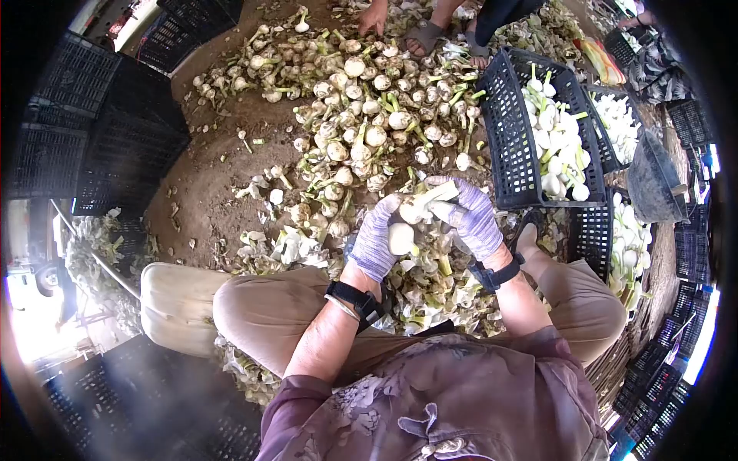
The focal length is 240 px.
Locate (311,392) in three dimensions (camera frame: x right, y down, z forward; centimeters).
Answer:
(-6.9, 20.4, 24.2)

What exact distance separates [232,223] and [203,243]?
163 millimetres

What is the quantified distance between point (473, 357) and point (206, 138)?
3.274 ft

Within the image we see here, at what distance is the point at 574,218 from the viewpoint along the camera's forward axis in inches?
23.22

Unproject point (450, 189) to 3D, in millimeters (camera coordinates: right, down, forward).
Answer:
(112, -56, 298)

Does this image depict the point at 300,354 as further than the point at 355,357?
No

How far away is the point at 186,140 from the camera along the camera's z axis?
700mm

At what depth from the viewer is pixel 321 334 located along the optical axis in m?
0.298

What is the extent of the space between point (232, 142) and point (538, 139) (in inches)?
37.92

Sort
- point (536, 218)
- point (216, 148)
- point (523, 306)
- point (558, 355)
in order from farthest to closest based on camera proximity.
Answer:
point (216, 148) > point (536, 218) > point (523, 306) > point (558, 355)

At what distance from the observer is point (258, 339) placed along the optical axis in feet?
0.964

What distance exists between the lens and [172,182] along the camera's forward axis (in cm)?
71.2

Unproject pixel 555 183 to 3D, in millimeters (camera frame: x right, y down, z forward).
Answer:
(501, -126, 464)

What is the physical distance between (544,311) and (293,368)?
1.222 ft

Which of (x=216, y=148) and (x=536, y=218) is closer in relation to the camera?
(x=536, y=218)

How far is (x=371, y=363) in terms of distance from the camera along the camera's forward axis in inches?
13.61

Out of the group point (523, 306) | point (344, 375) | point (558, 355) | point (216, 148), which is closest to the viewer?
point (558, 355)

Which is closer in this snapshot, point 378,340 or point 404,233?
point 404,233

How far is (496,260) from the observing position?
0.293 m

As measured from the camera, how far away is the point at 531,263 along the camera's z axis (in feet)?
1.652

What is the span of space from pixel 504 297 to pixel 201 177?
0.960 metres

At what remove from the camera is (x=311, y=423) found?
0.172 meters

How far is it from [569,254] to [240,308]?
96.7 cm
